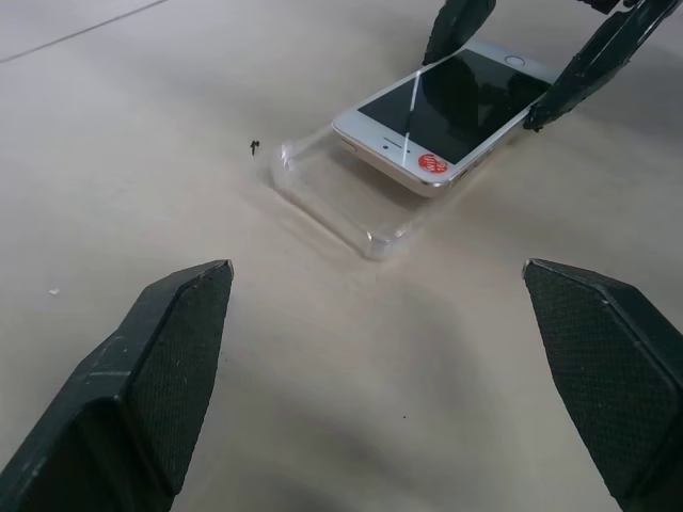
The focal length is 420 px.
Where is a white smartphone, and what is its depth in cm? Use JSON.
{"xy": [421, 130], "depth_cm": 16.9}
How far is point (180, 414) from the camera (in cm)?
7.0
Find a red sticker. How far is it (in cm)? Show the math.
Location: (428, 162)
Endpoints: (419, 157), (445, 170)
Apparent size = sqrt((445 - 419)**2 + (170 - 157)**2) = 29 px
Real size ~ 1.1 cm
Distance from the camera = focal length * real size / apparent size = 420 * 1.1 / 29 = 15.9 cm
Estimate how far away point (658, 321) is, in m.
0.066
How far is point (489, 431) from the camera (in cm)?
10.9
